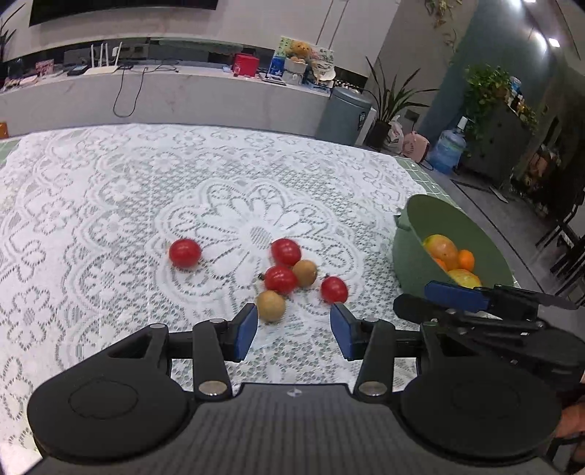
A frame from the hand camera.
Distance of the small tan fruit located at x=271, y=306 from the lens (cm)? Roughly is fine.
Answer:
about 23 centimetres
How wide is the brown fruit located at x=305, y=269 where the fingers would close on it (cm)? Roughly is fine.
Answer:
about 2 centimetres
When you look at this photo, can you tell me which of the two, the brown fruit located at x=305, y=269 or the green bowl located at x=427, y=215, is positioned farther away from the camera that took it?
Answer:
the green bowl
